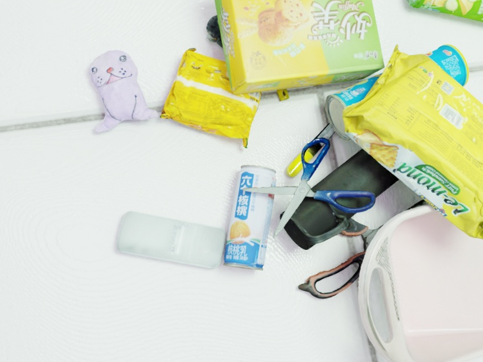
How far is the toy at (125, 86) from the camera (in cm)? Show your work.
Opposite edges: (107, 51), (126, 121)
Physical size across the line of sight ≈ 9.6 cm
Size in the image = √((126 - 107)² + (121 - 51)²) = 73 px
Focal length ≈ 590 px
Depth = focal length × physical size / size in the image = 590 × 9.6 / 73 = 77.6 cm
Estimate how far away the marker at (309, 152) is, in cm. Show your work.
Opposite edges: (333, 126), (288, 176)
Physical size across the line of sight ≈ 9.6 cm
Size in the image = √((333 - 288)² + (176 - 126)²) = 67 px
Depth = focal length × physical size / size in the image = 590 × 9.6 / 67 = 84.5 cm
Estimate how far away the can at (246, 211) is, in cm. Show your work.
Opposite edges: (256, 165), (243, 267)
Physical size across the line of sight ≈ 13.6 cm
Size in the image = √((256 - 243)² + (267 - 165)²) = 103 px
Depth = focal length × physical size / size in the image = 590 × 13.6 / 103 = 77.9 cm
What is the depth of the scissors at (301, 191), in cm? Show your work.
Opposite edges: (249, 191), (331, 134)
Physical size across the line of sight ≈ 12.8 cm
Size in the image = √((331 - 249)² + (191 - 134)²) = 100 px
Depth = focal length × physical size / size in the image = 590 × 12.8 / 100 = 75.5 cm
